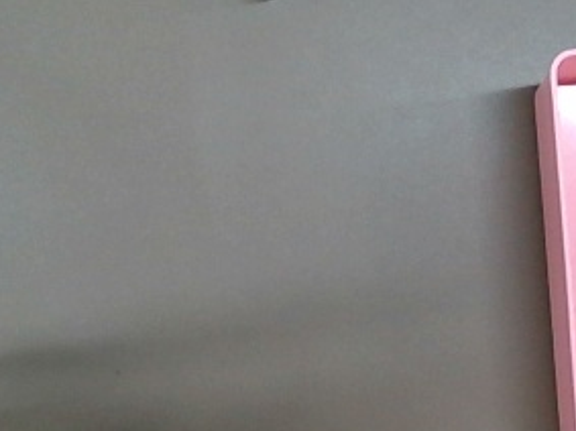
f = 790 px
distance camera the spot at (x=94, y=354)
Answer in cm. Roughly 64 centimetres from the viewpoint.
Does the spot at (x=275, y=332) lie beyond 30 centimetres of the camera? Yes.
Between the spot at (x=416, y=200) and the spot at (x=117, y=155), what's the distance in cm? I'd say 23 centimetres.
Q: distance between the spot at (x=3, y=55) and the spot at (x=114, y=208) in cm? Somewhere around 14 centimetres.
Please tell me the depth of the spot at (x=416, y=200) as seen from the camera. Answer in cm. I'd say 61 centimetres.
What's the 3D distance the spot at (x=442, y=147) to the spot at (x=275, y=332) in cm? Looks like 19 centimetres.
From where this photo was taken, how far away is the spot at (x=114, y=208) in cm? About 63 centimetres.
